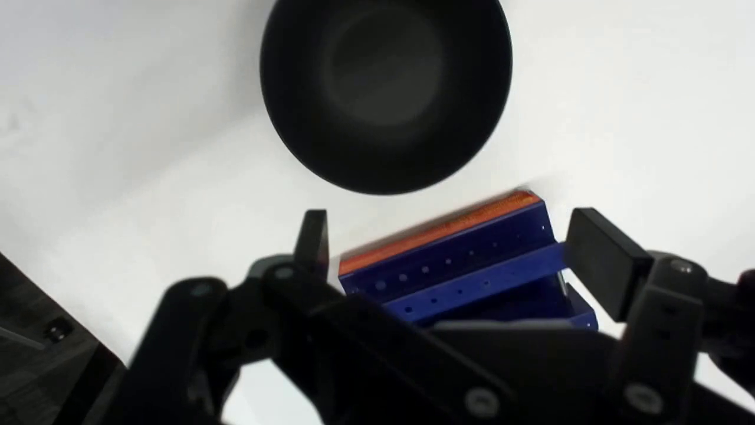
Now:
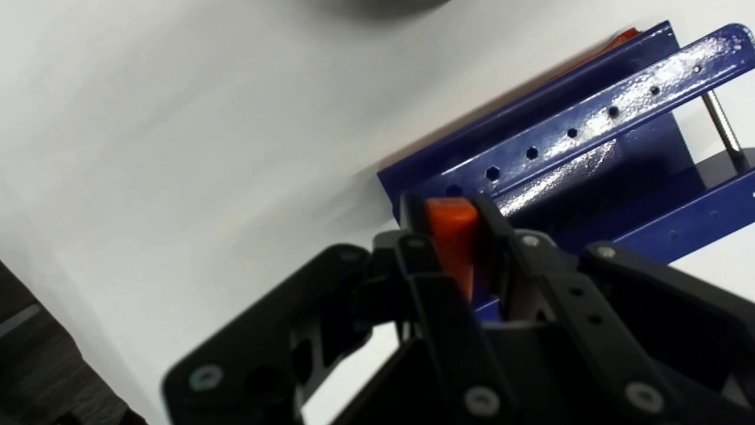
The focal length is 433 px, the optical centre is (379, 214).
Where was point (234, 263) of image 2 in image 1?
hidden
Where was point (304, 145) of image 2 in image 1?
[289, 245]
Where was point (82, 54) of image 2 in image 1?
[112, 161]
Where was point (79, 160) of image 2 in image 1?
[113, 239]
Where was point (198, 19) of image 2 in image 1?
[208, 145]
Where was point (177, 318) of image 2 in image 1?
hidden
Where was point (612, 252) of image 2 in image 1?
on the gripper
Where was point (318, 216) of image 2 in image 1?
hidden
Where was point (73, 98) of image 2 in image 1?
[105, 193]
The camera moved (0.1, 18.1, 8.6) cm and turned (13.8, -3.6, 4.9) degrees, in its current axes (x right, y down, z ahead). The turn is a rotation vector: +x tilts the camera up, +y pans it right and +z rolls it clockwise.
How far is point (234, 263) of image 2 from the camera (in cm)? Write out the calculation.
Match in image 1: hidden, so can't triangulate
Estimated depth ≈ 31.8 cm
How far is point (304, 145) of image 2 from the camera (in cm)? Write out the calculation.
Match in image 1: (289, 245)
Lens distortion: small
Corrected for the turn = (289, 245) rotated by (-13.8, 3.6, -4.9) degrees = (321, 360)
Parallax in y = 360 − 145 = 215 px
Pixels from centre = 360 − 214 = 146 px
Depth = (focal length × move down − pixels from centre × move ahead) / parallax = (433 × 18.1 − 146 × 8.6) / 215 = (7837.3 − 1255.6) / 215 = 6581.7 / 215 = 30.6 cm
